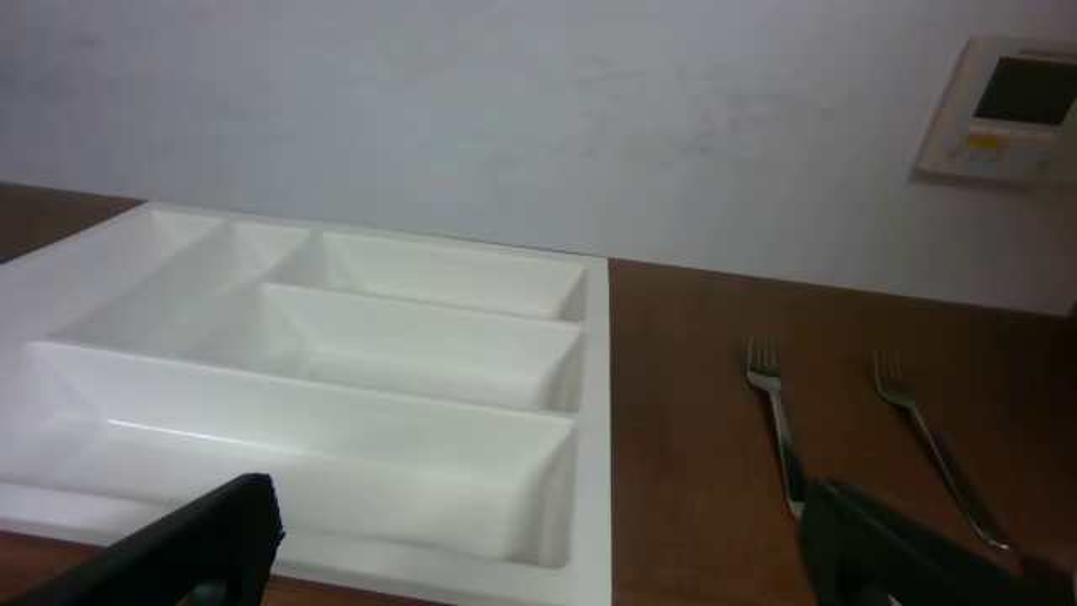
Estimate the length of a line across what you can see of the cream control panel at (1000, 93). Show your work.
True size ≈ 13.1 cm
Opposite edges: (993, 179), (1006, 37)
Size in the image = √((1006 − 993)² + (179 − 37)²) = 143 px
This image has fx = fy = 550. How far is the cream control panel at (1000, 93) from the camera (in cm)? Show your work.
Distance = focal length × true size ÷ size in the image = 550 × 13.1 ÷ 143 = 50.4 cm
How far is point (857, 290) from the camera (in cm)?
61.2
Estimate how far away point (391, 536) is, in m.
0.284
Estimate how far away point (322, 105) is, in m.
0.581
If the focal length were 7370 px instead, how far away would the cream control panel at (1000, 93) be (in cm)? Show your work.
Distance = focal length × true size ÷ size in the image = 7370 × 13.1 ÷ 143 = 675.2 cm
